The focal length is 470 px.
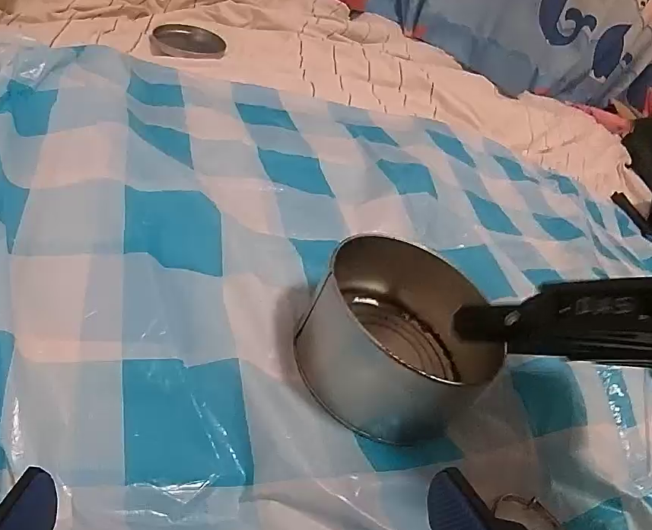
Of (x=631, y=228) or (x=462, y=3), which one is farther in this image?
(x=462, y=3)

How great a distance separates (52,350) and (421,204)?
1.001ft

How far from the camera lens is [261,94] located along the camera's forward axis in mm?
491

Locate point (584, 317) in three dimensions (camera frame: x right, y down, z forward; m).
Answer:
(0.103, 0.016, 0.164)

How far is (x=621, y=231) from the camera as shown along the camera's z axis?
0.707 meters

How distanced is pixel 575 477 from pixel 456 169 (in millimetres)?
351

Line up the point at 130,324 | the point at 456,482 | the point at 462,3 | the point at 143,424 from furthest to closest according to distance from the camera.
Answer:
the point at 462,3 → the point at 130,324 → the point at 143,424 → the point at 456,482

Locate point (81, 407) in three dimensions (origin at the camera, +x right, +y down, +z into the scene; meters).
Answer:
(-0.096, 0.055, 0.160)

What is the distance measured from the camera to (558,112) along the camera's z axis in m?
0.961

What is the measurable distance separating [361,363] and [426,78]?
677 mm

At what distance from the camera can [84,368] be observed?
0.561ft

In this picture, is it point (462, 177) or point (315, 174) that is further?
point (462, 177)

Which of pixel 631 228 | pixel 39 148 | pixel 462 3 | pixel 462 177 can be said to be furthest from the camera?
pixel 462 3

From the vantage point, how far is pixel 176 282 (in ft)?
0.720

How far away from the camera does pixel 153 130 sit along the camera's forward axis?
1.087ft

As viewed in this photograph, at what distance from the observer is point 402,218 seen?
0.371m

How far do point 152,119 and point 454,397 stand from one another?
0.304 metres

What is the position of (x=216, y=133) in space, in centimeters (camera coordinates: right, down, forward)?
(-8.7, -11.2, 37.3)

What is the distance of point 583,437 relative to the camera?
9.82 inches

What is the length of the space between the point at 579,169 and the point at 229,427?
0.887m

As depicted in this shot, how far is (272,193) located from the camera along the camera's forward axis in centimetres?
33.1

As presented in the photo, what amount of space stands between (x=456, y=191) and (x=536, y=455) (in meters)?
0.284

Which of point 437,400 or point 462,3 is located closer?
point 437,400
